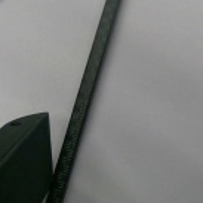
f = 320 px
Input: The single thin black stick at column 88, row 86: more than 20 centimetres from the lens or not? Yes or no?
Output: no
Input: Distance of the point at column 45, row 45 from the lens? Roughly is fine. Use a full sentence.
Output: The depth of the point at column 45, row 45 is 12 centimetres.
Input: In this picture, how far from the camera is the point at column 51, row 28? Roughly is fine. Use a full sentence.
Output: The range from the camera to the point at column 51, row 28 is 13 centimetres.
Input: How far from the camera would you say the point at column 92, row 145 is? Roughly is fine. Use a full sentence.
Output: Looking through the camera, the point at column 92, row 145 is about 11 centimetres away.
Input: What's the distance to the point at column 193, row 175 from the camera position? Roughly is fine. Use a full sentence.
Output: The range from the camera to the point at column 193, row 175 is 10 centimetres.
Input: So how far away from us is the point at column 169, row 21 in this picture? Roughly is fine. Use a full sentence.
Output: In this image, the depth of the point at column 169, row 21 is roughly 12 centimetres.
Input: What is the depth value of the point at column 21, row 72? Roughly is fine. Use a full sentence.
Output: The point at column 21, row 72 appears at a camera distance of 12 centimetres.
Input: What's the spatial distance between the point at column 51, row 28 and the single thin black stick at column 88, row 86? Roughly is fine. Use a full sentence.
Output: distance from the point at column 51, row 28 to the single thin black stick at column 88, row 86 is roughly 3 centimetres
